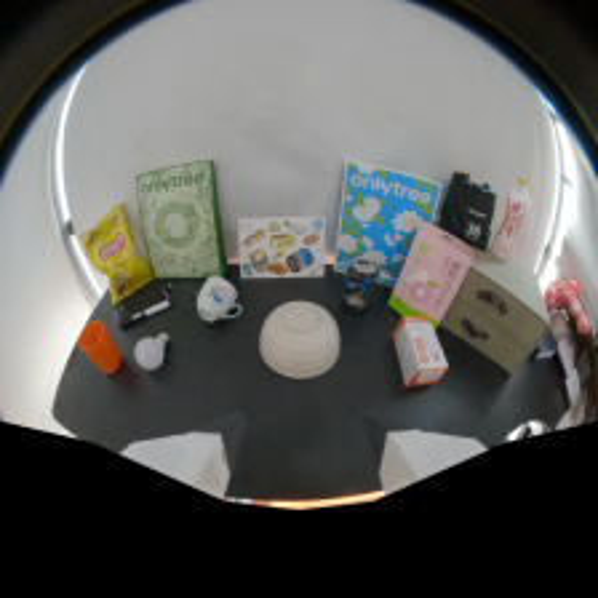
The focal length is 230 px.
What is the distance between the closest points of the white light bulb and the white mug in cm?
Around 7.6 centimetres.

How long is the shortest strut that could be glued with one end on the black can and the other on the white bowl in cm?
Around 8.8 centimetres.

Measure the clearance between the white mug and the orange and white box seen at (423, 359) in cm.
Around 29.2 centimetres.

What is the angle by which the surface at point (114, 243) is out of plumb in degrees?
Around 27°.

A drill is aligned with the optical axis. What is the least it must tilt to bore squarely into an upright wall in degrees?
Around 42°.

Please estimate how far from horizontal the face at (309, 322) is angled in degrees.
Around 8°.

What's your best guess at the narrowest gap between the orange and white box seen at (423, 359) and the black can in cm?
Around 7.8 centimetres.

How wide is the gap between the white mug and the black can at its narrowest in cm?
Around 20.1 centimetres.

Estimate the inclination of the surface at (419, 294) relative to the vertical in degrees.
Around 11°.

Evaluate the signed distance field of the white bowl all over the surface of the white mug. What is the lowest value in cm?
Around 7.2 centimetres.

